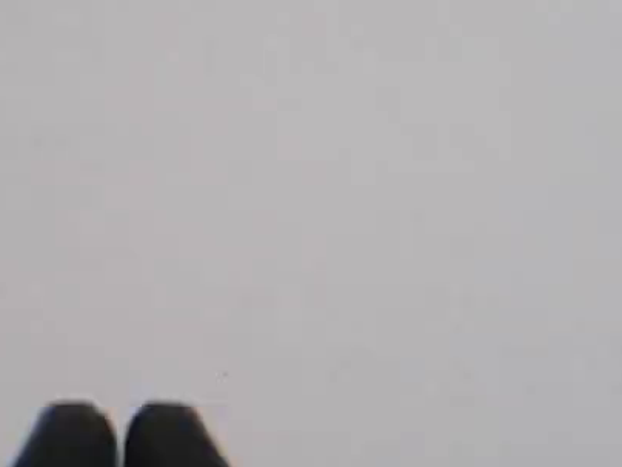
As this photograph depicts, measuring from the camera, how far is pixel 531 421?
37.6 centimetres

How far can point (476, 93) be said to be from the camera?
1.731 feet

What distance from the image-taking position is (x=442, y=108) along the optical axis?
51.1 centimetres

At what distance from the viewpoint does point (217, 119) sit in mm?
478

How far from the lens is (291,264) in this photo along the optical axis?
1.359 ft

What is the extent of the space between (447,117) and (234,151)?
0.088m

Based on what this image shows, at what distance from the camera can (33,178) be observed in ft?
1.406

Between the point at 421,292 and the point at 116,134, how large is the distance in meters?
0.118

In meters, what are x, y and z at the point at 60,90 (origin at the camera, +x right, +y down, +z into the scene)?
(-0.087, -0.051, 0.477)

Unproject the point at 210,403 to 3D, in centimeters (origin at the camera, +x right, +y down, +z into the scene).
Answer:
(-2.6, 4.4, 35.7)

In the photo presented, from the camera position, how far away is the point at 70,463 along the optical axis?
10.3 centimetres

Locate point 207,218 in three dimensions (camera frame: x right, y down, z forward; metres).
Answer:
(-0.032, -0.005, 0.426)

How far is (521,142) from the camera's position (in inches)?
19.74

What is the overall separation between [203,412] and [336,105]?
178mm

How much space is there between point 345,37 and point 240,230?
0.150m

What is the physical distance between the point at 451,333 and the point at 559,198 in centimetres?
9.4

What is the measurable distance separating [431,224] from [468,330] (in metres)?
0.054

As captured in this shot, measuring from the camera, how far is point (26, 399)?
1.128 ft
